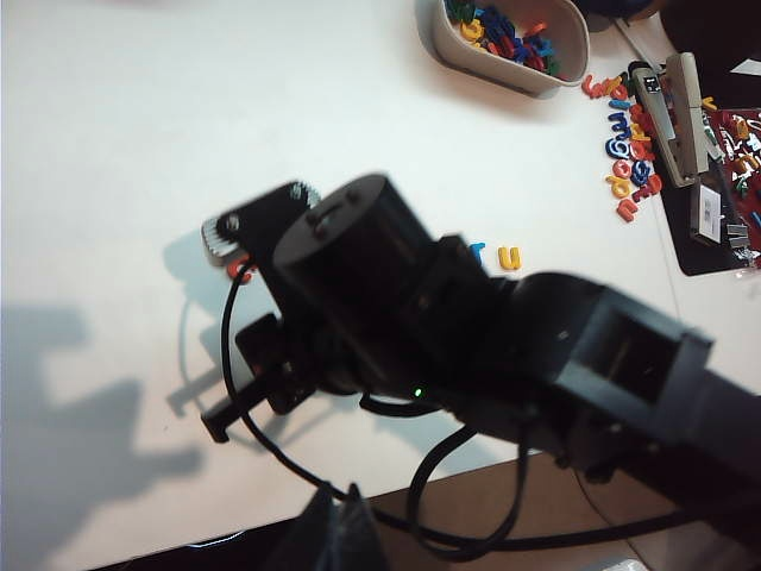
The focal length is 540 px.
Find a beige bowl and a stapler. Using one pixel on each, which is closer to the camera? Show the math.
Beige bowl: at (566, 30), depth ≈ 61.7 cm
Stapler: at (670, 94), depth ≈ 68.2 cm
Compare the depths: 61.7 < 68.2
Closer: beige bowl
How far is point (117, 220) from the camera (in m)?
0.41
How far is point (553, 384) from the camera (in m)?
0.18
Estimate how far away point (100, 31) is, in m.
0.43
